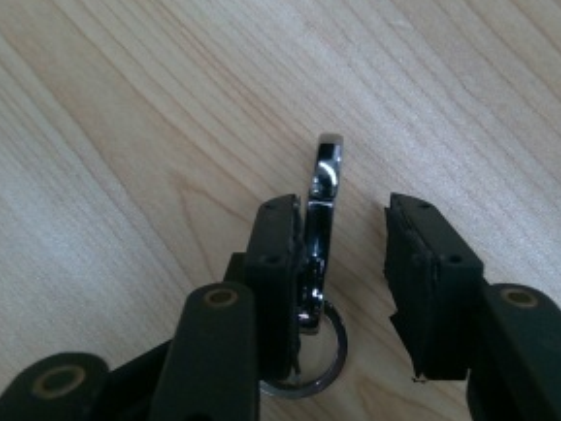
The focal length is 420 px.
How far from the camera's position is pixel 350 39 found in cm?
11.5

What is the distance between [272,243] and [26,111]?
0.090m

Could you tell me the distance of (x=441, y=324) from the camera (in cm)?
7.2

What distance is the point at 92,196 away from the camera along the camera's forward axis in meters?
0.120

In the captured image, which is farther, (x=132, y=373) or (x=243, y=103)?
(x=243, y=103)

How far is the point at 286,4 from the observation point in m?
0.116

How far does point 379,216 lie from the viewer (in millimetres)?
113

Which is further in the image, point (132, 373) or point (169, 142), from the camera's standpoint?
point (169, 142)

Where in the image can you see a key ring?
(309, 359)

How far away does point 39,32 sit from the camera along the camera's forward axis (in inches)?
4.82

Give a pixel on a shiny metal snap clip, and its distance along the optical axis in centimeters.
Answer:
[321, 214], 8.1 centimeters

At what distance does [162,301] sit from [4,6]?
0.311ft

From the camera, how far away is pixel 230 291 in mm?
71

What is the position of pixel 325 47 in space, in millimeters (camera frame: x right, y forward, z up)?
(12, 115, 45)

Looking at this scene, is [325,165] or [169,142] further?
[169,142]

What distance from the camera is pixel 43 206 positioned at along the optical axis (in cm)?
12.1

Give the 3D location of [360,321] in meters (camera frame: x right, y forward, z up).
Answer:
(0.021, 0.112, -0.030)

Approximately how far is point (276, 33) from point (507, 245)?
0.085m

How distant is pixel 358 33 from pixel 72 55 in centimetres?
8.0
